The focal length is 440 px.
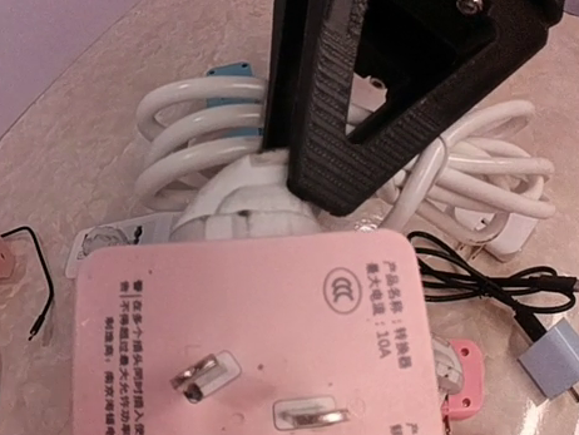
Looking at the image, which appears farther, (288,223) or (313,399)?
(288,223)

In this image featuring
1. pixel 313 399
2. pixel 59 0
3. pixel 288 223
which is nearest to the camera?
pixel 313 399

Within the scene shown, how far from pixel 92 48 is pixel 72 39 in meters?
0.037

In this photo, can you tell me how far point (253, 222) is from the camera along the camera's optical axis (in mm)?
86

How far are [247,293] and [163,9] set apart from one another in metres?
0.679

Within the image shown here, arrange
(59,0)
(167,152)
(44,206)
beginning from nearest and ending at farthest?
1. (167,152)
2. (44,206)
3. (59,0)

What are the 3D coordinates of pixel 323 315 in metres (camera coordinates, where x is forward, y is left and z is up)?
(0.069, -0.006, -0.015)

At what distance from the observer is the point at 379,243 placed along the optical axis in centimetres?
7.3

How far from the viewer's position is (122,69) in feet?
1.787

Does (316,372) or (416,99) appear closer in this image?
(316,372)

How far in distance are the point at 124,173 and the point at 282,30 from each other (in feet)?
1.216

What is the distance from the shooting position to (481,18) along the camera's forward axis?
0.315ft

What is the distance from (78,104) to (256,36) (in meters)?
0.249

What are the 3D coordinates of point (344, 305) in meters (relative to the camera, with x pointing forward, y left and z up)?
(0.070, -0.009, -0.014)

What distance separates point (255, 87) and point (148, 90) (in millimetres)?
432

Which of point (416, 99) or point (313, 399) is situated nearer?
point (313, 399)

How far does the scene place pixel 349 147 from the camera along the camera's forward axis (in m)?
0.093

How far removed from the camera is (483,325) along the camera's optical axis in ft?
1.011

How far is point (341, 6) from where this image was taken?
8.9 cm

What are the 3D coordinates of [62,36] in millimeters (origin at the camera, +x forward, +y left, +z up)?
(545, 325, 263)

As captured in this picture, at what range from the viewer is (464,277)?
31.6 cm

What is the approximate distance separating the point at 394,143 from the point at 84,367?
2.99 inches

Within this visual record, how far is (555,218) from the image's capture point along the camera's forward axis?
348mm
